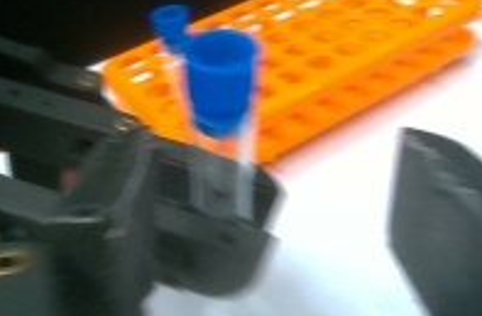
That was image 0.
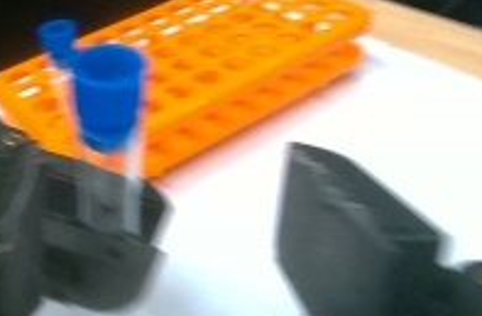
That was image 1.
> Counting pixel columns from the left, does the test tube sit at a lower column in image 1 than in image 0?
yes
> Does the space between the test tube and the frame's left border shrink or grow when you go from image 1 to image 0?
grow
